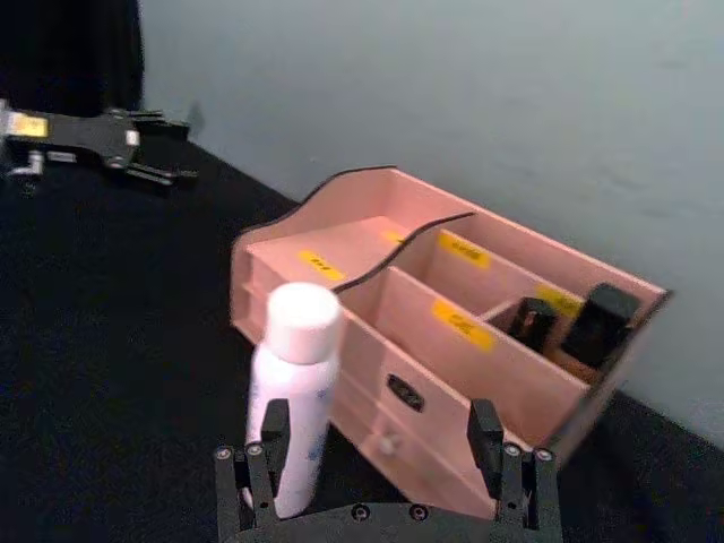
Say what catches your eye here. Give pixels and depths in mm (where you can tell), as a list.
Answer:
- bottle [292, 397]
- box [453, 328]: 312 mm

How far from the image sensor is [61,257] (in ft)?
1.516

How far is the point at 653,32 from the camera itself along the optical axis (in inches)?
13.82

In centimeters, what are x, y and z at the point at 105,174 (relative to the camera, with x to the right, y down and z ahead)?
(-22.2, -8.5, 38.7)

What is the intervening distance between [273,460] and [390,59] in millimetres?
499

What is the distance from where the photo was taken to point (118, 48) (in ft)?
2.907

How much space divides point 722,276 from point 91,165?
0.548 meters

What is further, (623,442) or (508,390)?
(623,442)

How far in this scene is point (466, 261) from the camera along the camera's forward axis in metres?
0.363

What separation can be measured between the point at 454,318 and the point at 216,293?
0.844 ft

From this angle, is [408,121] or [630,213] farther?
[408,121]

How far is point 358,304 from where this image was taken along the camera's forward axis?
340mm

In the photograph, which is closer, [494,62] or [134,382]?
[134,382]

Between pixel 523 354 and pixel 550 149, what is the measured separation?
24.3 centimetres

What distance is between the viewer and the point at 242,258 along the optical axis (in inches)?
14.98

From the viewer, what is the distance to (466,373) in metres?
0.313

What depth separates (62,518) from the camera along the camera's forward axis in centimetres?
24.5

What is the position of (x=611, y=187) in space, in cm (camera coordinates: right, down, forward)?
(22.9, -7.7, 40.2)
